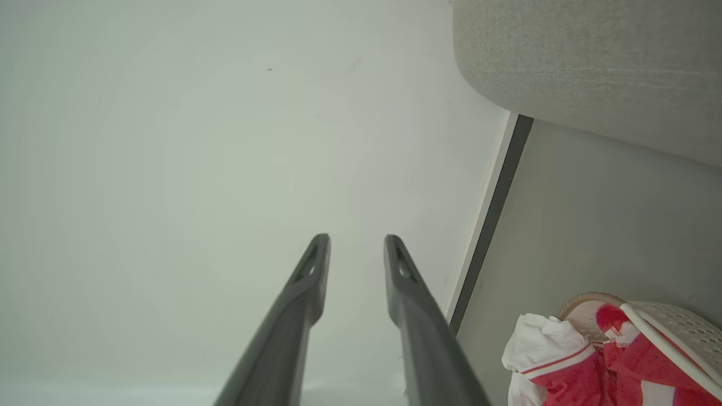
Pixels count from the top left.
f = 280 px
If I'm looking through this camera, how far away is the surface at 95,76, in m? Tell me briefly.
The z-distance from the camera to the surface at 95,76 is 0.506 metres.
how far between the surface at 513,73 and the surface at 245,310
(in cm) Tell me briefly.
Taking depth into account, the surface at 513,73 and the surface at 245,310 are 82.9 centimetres apart.
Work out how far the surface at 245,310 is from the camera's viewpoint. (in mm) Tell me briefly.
Measured from the camera, the surface at 245,310 is 799 millimetres away.
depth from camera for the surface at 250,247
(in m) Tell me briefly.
The surface at 250,247 lies at roughly 0.709 metres from the camera.
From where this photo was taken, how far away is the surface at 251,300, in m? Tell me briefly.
The surface at 251,300 sits 0.784 metres from the camera.
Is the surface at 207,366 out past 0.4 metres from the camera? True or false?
true
